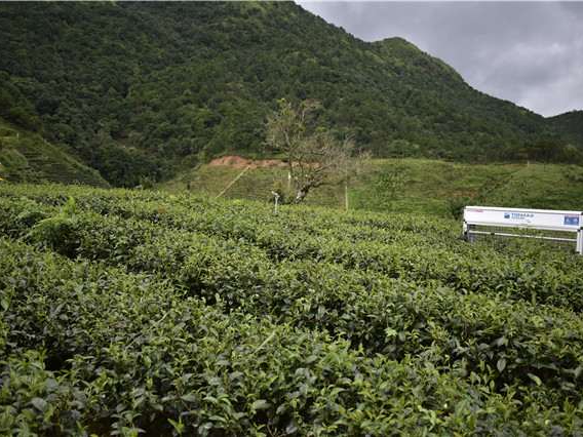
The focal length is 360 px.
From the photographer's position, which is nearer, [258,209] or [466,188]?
[258,209]

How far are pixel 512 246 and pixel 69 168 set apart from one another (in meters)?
41.3

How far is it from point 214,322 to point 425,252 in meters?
3.47

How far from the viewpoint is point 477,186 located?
3263 centimetres

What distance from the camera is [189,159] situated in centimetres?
5709

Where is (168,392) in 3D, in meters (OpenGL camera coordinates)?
(-0.70, -0.99, -2.02)

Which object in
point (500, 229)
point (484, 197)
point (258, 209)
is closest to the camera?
point (500, 229)

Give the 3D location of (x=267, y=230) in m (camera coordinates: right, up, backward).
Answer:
(-0.41, -0.20, -6.10)

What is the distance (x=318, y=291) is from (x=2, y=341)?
2.37 m

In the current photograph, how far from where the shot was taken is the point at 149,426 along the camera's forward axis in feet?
7.24

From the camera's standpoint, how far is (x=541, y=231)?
22.7ft

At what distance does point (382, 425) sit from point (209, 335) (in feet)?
4.21

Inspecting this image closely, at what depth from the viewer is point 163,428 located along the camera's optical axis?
2.24 meters

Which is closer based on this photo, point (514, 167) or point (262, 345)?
point (262, 345)

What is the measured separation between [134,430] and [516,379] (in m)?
2.41

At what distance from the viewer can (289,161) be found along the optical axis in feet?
71.9

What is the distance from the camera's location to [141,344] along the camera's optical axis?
7.70ft

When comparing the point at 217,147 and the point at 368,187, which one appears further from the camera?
the point at 217,147

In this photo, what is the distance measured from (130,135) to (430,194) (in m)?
53.8

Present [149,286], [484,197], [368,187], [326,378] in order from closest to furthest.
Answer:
[326,378], [149,286], [484,197], [368,187]

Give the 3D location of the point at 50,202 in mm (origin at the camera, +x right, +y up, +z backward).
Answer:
(-5474, 363, -8086)

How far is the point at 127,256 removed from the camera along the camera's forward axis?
15.7 feet

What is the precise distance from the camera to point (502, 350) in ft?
8.96
